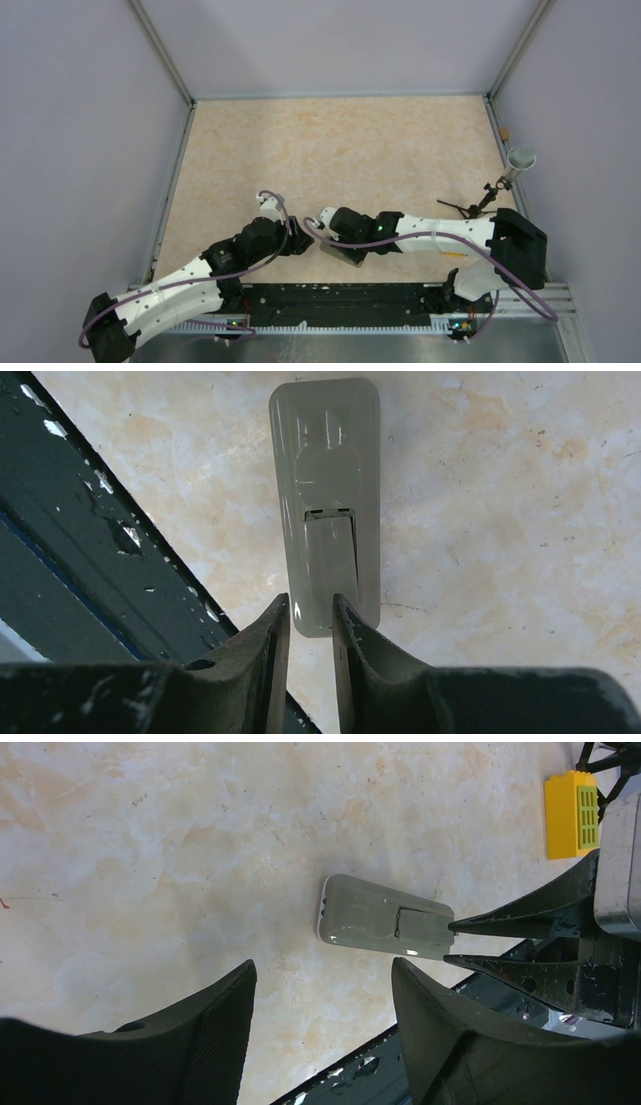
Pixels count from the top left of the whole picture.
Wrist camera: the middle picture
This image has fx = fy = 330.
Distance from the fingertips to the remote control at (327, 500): 0.05 metres.
